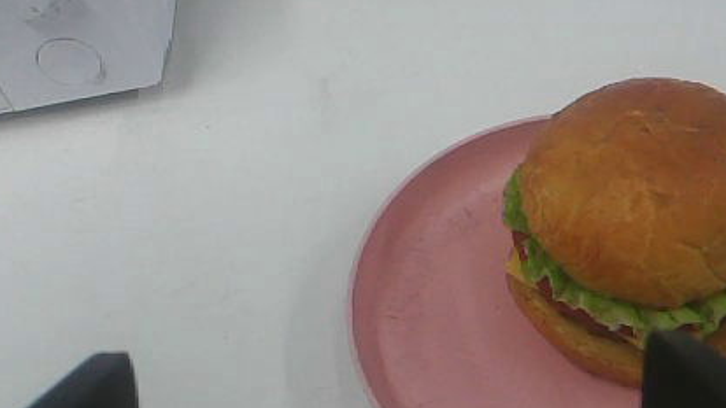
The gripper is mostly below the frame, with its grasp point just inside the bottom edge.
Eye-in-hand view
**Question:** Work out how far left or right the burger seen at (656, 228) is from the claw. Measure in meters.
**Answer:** Roughly 0.104 m right for the burger seen at (656, 228).

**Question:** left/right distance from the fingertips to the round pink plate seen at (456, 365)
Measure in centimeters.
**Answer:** Best guess: 3.9 cm right.

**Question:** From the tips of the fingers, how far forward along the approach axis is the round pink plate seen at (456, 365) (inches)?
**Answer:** It's 9.0 in.

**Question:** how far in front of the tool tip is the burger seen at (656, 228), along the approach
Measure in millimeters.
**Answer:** The burger seen at (656, 228): 185 mm.

